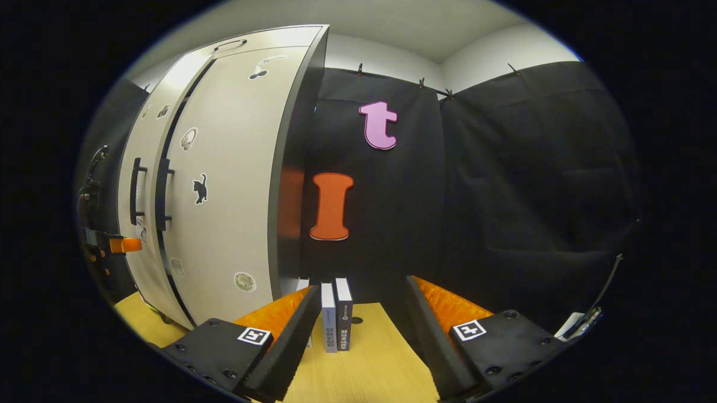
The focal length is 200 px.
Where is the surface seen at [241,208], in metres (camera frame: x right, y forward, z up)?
(-0.196, 0.277, -0.013)

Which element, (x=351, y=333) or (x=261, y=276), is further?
(x=351, y=333)

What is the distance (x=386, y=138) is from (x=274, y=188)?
70.8 centimetres

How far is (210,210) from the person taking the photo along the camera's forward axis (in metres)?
0.262

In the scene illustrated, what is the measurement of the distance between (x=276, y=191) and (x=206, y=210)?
146mm

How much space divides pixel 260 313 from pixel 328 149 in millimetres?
792

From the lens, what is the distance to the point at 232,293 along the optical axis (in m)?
0.270

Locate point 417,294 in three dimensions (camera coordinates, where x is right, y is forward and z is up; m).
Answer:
(0.041, 0.113, -0.073)

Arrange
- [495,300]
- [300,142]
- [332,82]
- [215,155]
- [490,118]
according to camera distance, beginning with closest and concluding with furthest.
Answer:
[215,155], [300,142], [495,300], [490,118], [332,82]

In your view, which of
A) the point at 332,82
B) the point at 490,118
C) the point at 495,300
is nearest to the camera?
the point at 495,300

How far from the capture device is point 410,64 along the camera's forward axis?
1.125 meters

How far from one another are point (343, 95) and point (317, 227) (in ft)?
2.424

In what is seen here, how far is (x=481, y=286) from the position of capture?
645 millimetres

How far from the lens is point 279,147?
0.951 feet

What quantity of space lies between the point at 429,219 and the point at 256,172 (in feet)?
2.628

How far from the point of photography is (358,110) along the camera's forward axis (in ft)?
2.743

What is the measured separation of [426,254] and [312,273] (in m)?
0.552

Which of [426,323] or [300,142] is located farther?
[300,142]

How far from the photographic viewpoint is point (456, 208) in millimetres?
844

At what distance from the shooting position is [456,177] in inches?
33.73

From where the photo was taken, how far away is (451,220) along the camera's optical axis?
33.77 inches

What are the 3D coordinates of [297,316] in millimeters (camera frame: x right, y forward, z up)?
(-37, 91, -78)
